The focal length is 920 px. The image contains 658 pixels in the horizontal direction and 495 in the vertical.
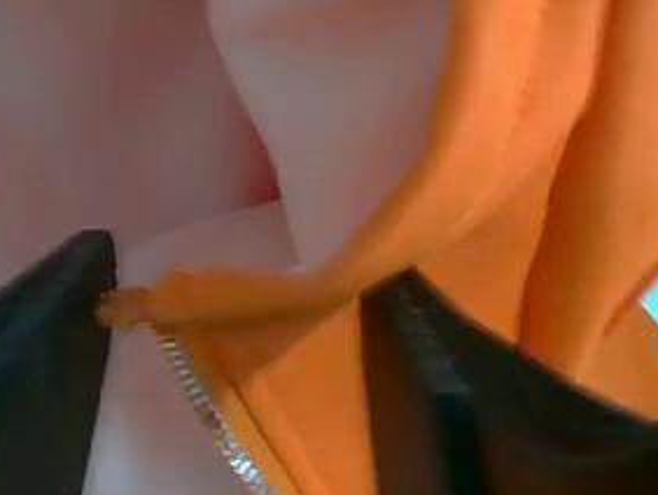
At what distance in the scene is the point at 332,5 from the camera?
14.9cm

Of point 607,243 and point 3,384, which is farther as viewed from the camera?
point 607,243

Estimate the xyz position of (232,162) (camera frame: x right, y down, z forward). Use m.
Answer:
(-0.035, -0.031, 0.326)

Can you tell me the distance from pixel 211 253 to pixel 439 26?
0.174 metres

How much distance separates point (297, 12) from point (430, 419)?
0.276ft

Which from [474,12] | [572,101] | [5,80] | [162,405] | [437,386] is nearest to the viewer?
[437,386]

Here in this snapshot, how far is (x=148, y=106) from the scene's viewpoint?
30.5cm

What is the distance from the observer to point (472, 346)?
10.0 cm

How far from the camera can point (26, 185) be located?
0.268 meters

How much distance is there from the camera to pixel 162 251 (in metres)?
0.292

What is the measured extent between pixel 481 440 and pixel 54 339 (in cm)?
6.4

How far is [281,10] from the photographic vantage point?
156 mm

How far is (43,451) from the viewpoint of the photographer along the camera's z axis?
0.382ft

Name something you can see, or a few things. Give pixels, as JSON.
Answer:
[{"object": "light zipper teeth", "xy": [234, 449]}]

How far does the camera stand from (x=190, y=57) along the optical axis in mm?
321

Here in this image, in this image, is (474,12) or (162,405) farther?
(162,405)

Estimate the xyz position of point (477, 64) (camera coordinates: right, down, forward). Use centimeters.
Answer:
(2.0, -2.5, 12.6)

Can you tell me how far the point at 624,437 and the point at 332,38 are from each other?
0.096 meters
